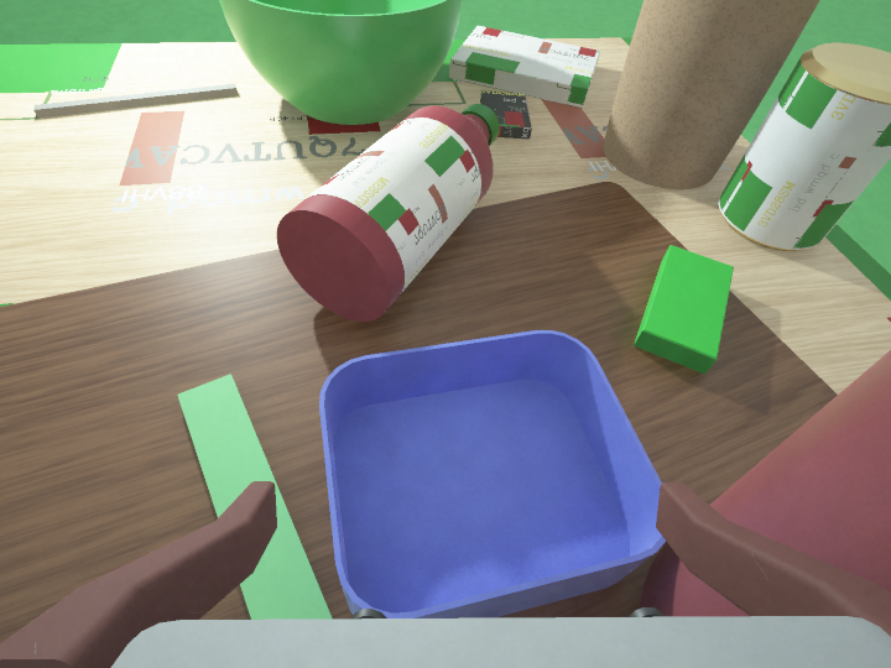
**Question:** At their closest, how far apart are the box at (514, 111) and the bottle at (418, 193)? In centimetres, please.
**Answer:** 5.0 centimeters

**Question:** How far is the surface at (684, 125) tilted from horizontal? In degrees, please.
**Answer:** 88°

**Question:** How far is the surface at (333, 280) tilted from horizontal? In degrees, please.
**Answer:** 90°

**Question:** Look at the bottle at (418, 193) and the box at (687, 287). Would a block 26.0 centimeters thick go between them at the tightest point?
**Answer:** No

